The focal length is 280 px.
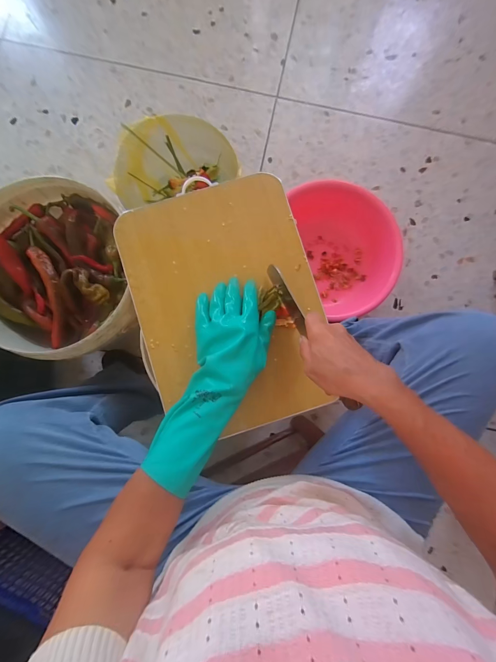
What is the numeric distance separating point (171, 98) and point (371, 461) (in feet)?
3.597

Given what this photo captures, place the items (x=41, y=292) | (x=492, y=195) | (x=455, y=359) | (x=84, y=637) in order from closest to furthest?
(x=84, y=637)
(x=455, y=359)
(x=41, y=292)
(x=492, y=195)

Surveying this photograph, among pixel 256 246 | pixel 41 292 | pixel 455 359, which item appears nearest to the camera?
pixel 455 359

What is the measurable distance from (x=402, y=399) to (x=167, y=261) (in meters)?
0.386

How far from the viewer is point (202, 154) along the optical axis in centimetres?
65.4

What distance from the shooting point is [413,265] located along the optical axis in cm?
83.5

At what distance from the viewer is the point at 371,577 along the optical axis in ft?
0.644

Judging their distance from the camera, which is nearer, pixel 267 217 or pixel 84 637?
pixel 84 637

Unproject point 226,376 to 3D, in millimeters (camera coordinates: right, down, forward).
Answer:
(-27, 57, 355)

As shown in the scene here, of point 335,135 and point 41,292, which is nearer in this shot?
point 41,292

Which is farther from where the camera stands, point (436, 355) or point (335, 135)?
point (335, 135)

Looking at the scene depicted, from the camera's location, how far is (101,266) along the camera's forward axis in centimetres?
52.7

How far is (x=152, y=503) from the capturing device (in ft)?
0.977

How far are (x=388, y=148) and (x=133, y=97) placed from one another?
80.6cm

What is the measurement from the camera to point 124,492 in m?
0.305

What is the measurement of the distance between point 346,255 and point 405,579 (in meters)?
0.784

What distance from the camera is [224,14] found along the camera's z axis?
88.5cm

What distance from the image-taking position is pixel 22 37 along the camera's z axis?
0.863 meters

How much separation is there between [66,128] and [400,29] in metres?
1.104

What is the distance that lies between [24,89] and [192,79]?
0.509m

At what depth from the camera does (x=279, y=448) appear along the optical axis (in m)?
0.772

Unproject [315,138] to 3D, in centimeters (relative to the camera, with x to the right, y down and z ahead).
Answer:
(20.9, -59.7, 86.5)

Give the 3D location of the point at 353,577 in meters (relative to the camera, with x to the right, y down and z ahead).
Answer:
(0.075, 0.175, 0.197)
